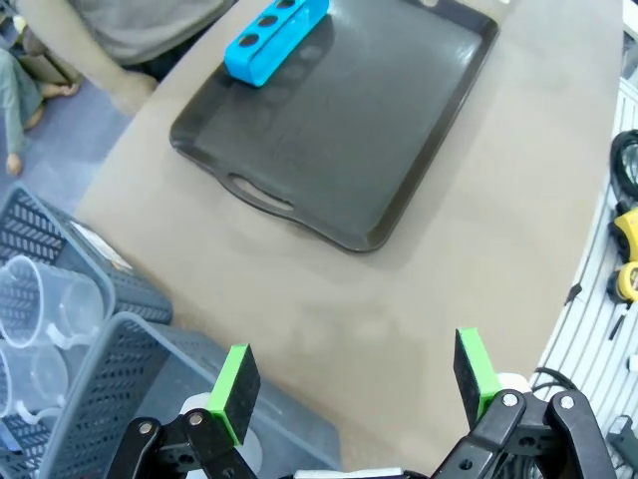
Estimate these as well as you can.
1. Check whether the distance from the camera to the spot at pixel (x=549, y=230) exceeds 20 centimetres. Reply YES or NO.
YES
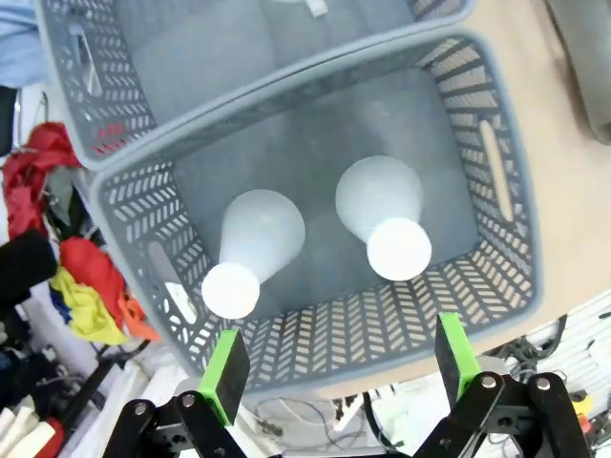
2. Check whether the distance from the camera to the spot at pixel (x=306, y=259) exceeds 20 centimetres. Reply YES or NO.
YES
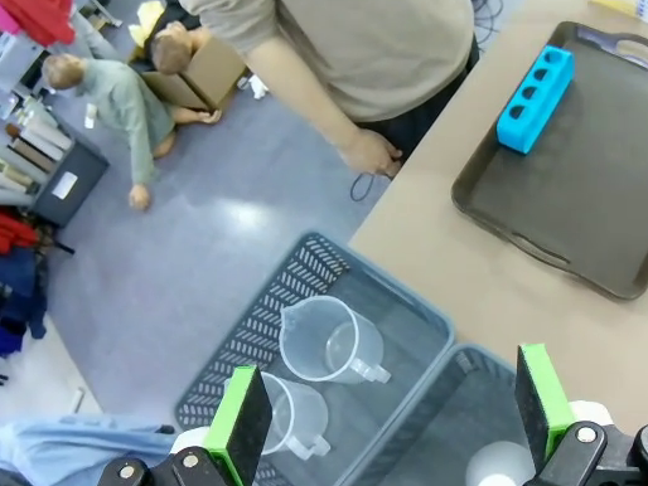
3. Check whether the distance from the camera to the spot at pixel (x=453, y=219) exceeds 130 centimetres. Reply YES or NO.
NO
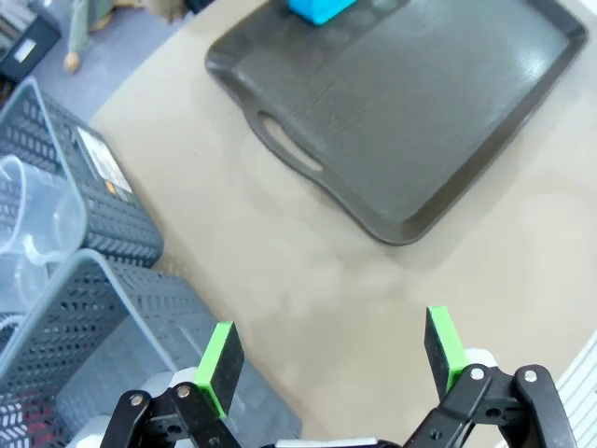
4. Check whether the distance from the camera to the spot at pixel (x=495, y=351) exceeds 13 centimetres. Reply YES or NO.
YES
